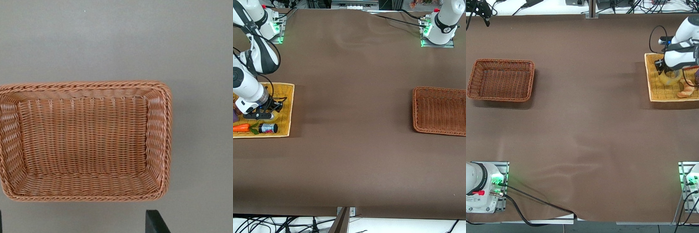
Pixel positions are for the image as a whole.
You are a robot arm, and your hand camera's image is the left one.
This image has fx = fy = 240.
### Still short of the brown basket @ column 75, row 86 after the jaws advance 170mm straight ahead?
Yes

